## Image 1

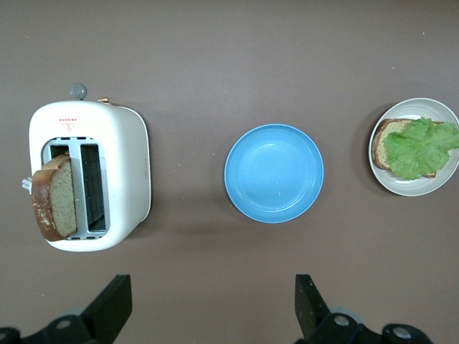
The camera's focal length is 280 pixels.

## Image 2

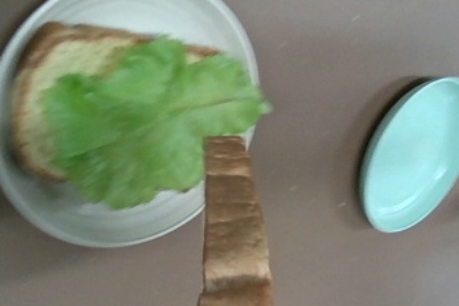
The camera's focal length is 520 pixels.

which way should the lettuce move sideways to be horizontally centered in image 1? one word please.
left
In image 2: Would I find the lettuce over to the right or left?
left
